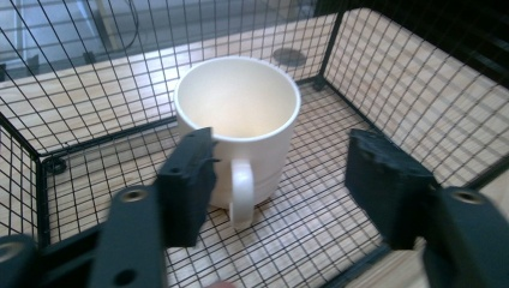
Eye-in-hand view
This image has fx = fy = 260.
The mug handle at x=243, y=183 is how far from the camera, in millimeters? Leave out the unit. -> 141
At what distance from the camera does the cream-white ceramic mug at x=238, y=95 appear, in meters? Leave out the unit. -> 0.208
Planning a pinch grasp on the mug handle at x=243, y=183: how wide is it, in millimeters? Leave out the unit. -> 11
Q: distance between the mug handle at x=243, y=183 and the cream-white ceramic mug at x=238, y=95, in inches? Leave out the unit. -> 3.6
